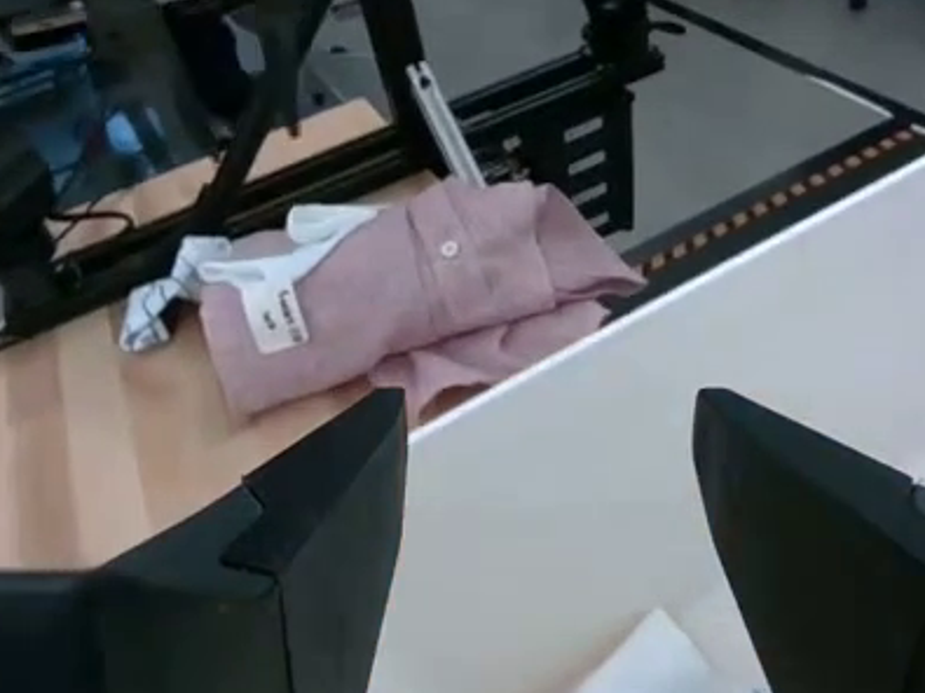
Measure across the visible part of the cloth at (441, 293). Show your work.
True span ≈ 29.5 cm
Endpoints: (222, 388), (590, 229)
Apparent span = √((590 − 222)² + (388 − 229)²) = 401 px
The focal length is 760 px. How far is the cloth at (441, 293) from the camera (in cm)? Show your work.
Distance = focal length × true span / apparent span = 760 × 29.5 / 401 = 55.9 cm
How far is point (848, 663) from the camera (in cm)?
7.0
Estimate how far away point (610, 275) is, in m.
0.562
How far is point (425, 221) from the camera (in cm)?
54.7
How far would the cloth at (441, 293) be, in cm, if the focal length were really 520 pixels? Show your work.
Distance = focal length × true span / apparent span = 520 × 29.5 / 401 = 38.3 cm
